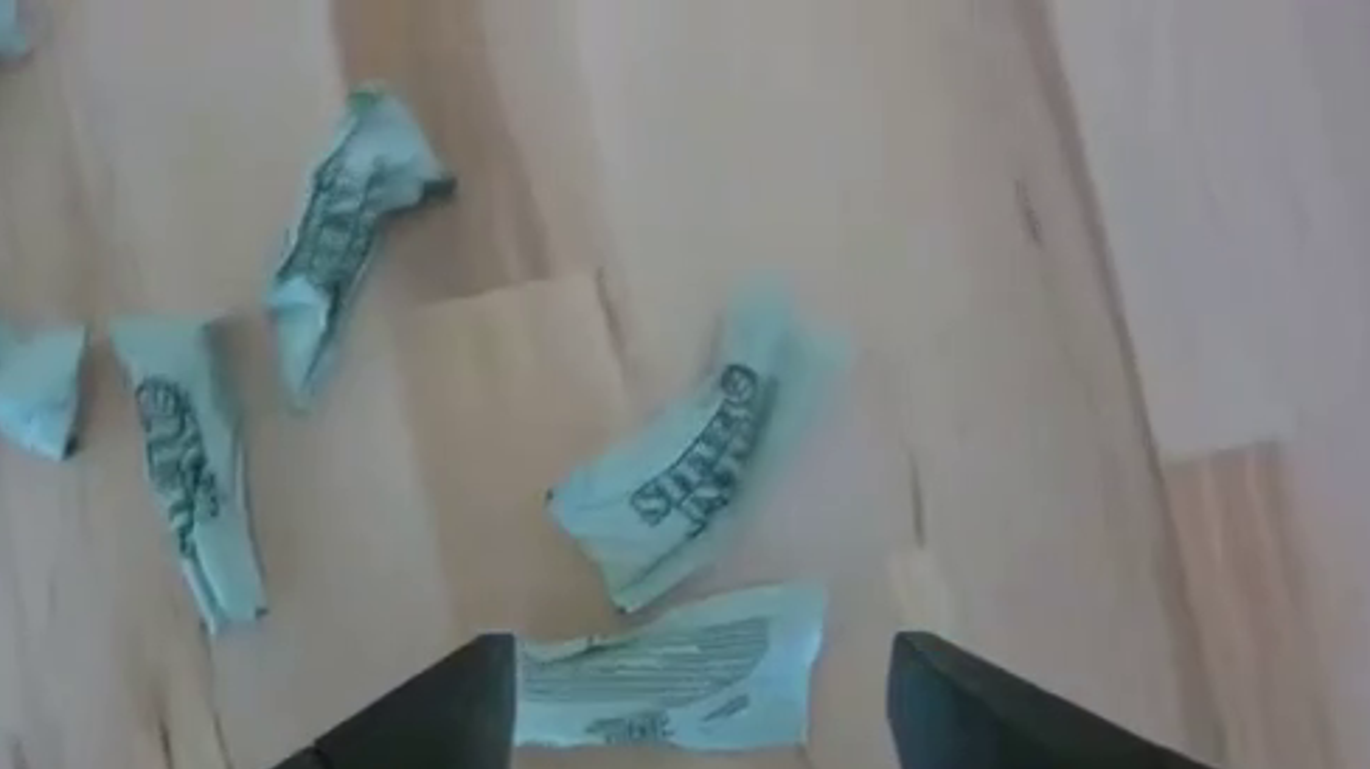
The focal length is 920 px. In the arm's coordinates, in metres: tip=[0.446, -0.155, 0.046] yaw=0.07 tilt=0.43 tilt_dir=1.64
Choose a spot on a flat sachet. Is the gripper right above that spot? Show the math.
Flat sachet: pixel (658, 674)
Where the gripper would land: (677, 642)
Offset right in the picture ~ -0.003 m
Offset up in the picture ~ -0.006 m
Picture right, in the arm's axes = (cos(yaw), sin(yaw)) = (cos(0.07), sin(0.07)) = (0.998, 0.070)
Picture up, in the arm's axes = (-sin(yaw), cos(yaw)) = (-0.070, 0.998)
Move = offset right * picture right + offset up * picture up = -0.003 * (0.998, 0.070) + (-0.006) * (-0.070, 0.998) = (-0.003, -0.006) m
Target = tip + move = (0.446, -0.155) + (-0.003, -0.006) = (0.443, -0.161) m
Length of the move = sqrt((-0.003)**2 + (-0.006)**2) = 0.007 m
Lined up (within 0.02 m)? 0.007 < 0.02, so yes
